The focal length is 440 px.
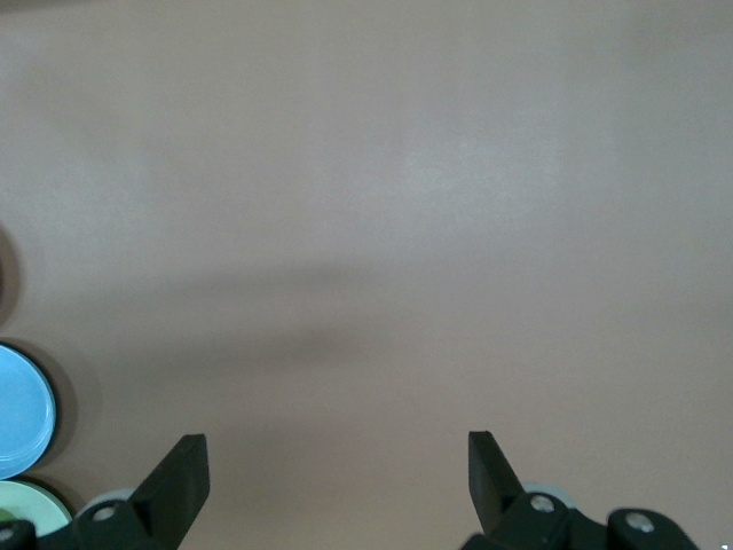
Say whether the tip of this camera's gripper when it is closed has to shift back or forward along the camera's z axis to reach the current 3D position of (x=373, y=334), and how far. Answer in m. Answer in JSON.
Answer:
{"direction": "forward", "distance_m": 0.435}

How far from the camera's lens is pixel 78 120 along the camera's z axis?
0.576 metres

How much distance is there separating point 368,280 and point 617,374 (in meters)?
0.363

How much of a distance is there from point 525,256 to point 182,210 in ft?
1.498

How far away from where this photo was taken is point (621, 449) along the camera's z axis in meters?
0.610

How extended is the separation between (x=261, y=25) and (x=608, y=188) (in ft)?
1.607

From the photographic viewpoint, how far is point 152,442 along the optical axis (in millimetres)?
626

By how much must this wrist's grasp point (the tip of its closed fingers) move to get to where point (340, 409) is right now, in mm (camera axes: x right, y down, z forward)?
(-28, 124, 449)

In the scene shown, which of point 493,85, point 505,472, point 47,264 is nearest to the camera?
point 505,472

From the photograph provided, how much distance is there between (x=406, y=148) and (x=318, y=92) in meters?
0.132

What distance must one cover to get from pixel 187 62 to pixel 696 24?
638mm

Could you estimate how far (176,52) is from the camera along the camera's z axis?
0.563 metres

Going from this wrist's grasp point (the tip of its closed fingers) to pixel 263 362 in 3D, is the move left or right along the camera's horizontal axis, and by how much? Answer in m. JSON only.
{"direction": "left", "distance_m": 0.133}

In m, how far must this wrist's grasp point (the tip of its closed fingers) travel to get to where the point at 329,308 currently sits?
0.435

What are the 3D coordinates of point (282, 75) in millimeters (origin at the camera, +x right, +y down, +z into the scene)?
(-111, -257, 563)

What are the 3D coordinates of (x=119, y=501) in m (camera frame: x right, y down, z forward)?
(-0.062, 0.055, 0.108)

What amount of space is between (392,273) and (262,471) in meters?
0.337

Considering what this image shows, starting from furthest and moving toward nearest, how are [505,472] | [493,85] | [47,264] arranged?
[47,264] → [493,85] → [505,472]

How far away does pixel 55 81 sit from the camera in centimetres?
57.1

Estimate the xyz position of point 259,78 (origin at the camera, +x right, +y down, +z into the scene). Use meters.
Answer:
(-0.140, -0.254, 0.564)

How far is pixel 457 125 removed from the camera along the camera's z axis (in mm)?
564

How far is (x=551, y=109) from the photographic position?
55.9 centimetres

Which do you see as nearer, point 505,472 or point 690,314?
point 505,472

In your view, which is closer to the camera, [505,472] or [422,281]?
[505,472]

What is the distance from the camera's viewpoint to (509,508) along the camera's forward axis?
108 mm

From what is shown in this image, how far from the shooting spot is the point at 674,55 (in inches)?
21.53
